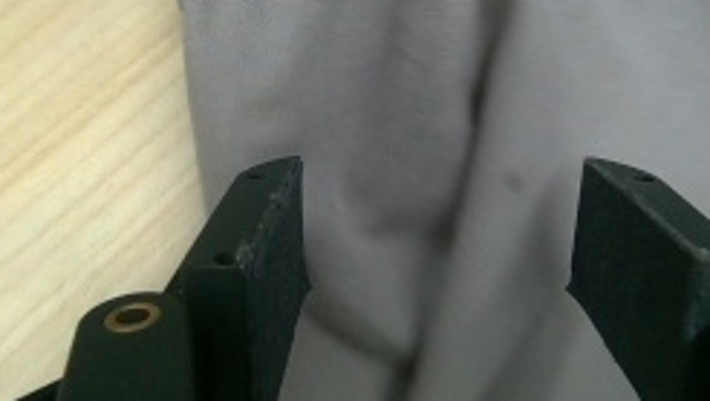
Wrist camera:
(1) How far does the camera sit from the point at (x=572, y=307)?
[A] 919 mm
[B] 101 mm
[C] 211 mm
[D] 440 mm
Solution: B
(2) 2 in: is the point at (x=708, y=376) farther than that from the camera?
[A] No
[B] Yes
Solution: B
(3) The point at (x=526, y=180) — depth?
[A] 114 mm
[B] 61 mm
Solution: A
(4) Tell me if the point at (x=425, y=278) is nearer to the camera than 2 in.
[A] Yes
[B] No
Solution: B
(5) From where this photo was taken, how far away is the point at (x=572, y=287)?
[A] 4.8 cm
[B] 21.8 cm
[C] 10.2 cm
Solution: C
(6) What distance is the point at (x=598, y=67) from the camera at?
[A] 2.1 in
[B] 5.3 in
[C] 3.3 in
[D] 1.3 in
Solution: B
